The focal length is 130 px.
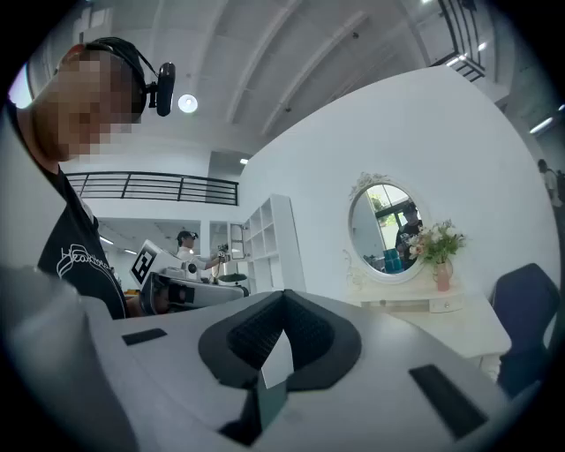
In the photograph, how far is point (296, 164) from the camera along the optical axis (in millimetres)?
1485

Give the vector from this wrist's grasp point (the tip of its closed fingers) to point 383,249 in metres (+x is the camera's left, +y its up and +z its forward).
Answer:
(-0.636, -0.102, 0.605)

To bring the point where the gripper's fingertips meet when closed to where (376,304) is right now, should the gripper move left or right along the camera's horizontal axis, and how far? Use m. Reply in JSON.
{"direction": "right", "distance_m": 0.540}

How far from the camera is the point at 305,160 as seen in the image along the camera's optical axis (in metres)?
1.338

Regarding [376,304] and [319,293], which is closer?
[376,304]

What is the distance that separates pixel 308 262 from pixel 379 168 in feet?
3.214

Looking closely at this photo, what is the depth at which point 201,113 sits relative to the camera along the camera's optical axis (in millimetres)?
3827

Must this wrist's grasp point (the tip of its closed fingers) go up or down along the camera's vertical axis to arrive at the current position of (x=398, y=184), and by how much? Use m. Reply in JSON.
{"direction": "up", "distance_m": 0.282}

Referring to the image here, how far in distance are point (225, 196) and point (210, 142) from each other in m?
2.435

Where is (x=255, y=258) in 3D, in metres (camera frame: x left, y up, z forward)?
(0.365, -0.446, 1.719)

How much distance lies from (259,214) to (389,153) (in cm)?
147.2

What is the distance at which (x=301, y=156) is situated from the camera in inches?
55.52

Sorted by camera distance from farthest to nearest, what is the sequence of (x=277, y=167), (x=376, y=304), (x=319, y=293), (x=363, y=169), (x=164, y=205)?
(x=164, y=205) → (x=277, y=167) → (x=319, y=293) → (x=363, y=169) → (x=376, y=304)

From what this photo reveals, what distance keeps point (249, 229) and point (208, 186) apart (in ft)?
8.486

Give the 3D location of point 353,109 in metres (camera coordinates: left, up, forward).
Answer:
(-0.588, 0.967, 0.824)

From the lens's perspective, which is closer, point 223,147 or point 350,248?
point 350,248

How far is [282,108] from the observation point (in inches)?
154.61

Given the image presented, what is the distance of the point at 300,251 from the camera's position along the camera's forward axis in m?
1.356

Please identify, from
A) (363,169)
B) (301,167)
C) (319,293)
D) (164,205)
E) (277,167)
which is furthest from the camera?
(164,205)

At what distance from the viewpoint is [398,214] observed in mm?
643

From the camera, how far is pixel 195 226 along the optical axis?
9.857 feet

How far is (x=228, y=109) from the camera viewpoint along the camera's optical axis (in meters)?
3.948

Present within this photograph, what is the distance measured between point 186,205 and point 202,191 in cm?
67.2

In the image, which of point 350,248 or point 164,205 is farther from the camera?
point 164,205

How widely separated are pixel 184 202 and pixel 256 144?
3796 mm

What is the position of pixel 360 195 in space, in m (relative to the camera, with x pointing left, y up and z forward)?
(-0.540, 0.203, 0.841)

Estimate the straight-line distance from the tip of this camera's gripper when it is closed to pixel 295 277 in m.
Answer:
1.226
